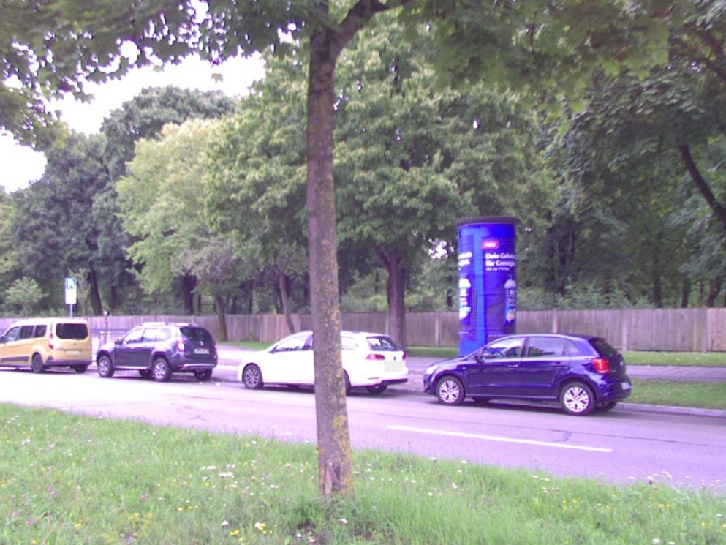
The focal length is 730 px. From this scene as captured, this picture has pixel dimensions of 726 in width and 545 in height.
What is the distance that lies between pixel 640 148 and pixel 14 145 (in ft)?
34.9

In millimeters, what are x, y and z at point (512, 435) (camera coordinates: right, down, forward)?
(2013, 2162, 10093)

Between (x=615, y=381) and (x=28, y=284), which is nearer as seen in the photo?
(x=615, y=381)

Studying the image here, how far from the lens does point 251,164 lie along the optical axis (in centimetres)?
2351

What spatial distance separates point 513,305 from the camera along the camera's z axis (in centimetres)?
1802

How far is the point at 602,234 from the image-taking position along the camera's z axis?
3839 cm

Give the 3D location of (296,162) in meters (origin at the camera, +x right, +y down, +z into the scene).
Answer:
(-2.36, -3.73, 25.71)

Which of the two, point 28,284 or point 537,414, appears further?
point 28,284

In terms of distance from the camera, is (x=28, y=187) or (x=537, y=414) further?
(x=28, y=187)

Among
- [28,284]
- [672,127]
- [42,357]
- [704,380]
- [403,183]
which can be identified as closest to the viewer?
[672,127]

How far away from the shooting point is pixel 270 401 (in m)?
14.9

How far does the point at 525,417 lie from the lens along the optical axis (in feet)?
42.5

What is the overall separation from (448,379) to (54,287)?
207 feet

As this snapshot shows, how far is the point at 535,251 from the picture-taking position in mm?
38152

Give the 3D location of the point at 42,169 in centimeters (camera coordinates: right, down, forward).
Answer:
(-2767, -871, 6107)

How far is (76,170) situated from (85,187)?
1.60m

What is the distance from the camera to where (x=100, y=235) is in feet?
199

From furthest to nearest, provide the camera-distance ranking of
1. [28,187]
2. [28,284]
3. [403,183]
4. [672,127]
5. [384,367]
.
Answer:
[28,284], [28,187], [403,183], [384,367], [672,127]

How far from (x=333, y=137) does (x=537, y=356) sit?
998cm

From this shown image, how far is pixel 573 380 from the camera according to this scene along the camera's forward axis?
13.6 meters

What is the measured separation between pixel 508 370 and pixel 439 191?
787 cm

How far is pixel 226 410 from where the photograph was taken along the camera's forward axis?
12.8 meters

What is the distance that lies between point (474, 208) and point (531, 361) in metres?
8.98
